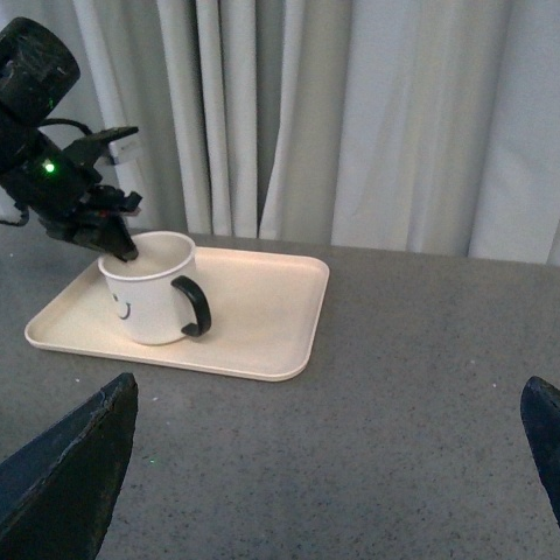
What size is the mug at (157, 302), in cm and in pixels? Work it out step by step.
Physical span: about 12.0 cm
Opposite edges: (142, 233), (166, 342)
Apparent span = sqrt((166 - 142)^2 + (342 - 233)^2) = 112 px
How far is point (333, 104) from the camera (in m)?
0.589
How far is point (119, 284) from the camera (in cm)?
43.2
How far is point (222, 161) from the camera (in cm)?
63.5
